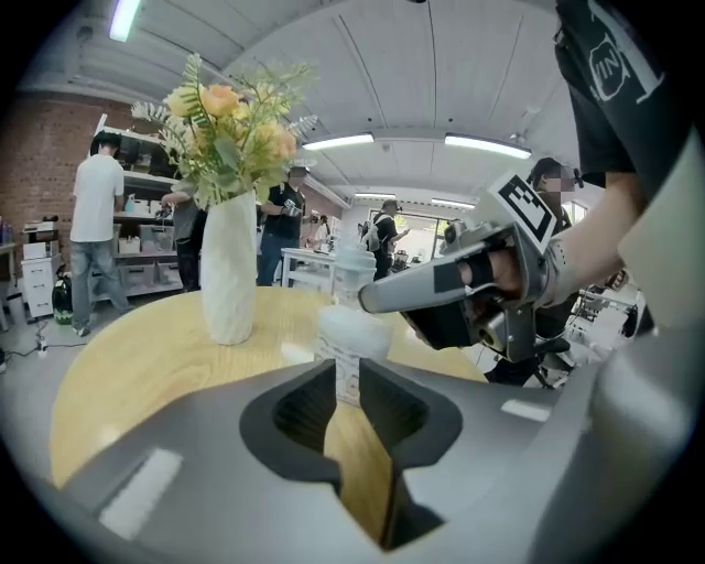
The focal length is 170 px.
1. camera distance: the white vase at column 231, row 275 less than the cotton swab container at column 347, row 381?
A) Yes B) No
B) No
2. Tell me which of pixel column 382, row 224 and pixel column 421, row 348 is more distant from the lens.
A) pixel column 382, row 224 B) pixel column 421, row 348
A) pixel column 382, row 224
3. Pixel column 336, row 334 is how far from the camera?
A) 0.14m B) 0.25m C) 0.46m
A) 0.14m
4. Looking at this photo, what's the depth of pixel column 331, row 347?
A) 0.09m B) 0.14m C) 0.06m
B) 0.14m
5. depth from camera for pixel column 384, row 165
A) 3.39m B) 5.00m
A) 3.39m
6. From where the camera is, is pixel column 392, row 133 the more distant one compared to pixel column 351, row 413?
A) No B) Yes
B) Yes
7. Quick check: how far is the cotton swab container at column 347, row 381 from pixel column 336, row 334?
A) 0.02m B) 0.05m
B) 0.05m
8. If you measured straight from the white vase at column 231, row 275 to pixel column 392, row 133 with a ruler, what would you get?
A) 4.32m B) 2.16m C) 3.05m D) 6.11m
C) 3.05m
